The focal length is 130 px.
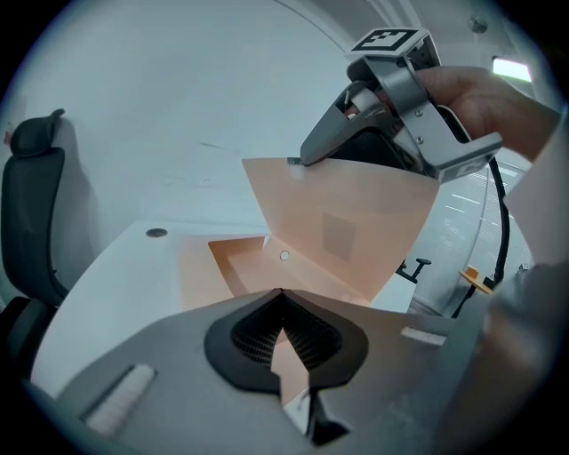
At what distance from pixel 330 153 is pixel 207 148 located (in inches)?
19.62

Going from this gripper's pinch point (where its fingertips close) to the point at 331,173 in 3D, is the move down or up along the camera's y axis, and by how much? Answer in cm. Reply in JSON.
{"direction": "up", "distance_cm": 11.3}

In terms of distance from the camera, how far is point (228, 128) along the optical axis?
44.0 centimetres

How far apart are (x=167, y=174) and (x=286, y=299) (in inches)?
22.19

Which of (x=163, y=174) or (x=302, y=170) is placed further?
(x=163, y=174)

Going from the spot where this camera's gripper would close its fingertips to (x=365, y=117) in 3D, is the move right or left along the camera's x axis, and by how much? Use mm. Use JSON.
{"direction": "right", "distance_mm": 56}

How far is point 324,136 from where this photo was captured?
115 mm

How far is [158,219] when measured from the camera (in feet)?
1.315

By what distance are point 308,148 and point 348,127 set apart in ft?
0.168

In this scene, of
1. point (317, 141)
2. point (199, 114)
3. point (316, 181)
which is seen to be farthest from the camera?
point (199, 114)

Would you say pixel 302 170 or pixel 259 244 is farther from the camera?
pixel 259 244

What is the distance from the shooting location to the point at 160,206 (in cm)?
39.4

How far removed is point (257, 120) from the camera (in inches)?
19.04

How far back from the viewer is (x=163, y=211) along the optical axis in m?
0.404

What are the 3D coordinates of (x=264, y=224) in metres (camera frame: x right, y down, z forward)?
(-0.098, 0.000, 0.668)

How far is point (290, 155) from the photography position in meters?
0.620

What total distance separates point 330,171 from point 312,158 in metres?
0.025

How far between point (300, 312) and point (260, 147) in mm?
613

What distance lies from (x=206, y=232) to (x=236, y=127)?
429 mm

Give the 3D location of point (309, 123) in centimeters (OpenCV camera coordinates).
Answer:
(13.9, -54.7, 61.6)

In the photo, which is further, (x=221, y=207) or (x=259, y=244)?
(x=221, y=207)

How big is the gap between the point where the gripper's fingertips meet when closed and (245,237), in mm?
251

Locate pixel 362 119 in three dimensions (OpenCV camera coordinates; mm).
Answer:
(62, -84, 82)

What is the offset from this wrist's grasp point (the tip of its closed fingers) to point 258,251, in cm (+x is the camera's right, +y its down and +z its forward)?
(-8.5, 2.9, 28.1)

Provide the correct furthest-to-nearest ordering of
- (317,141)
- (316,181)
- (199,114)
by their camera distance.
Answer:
1. (199,114)
2. (316,181)
3. (317,141)

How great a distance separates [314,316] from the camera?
0.224 ft

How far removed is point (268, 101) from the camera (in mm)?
472
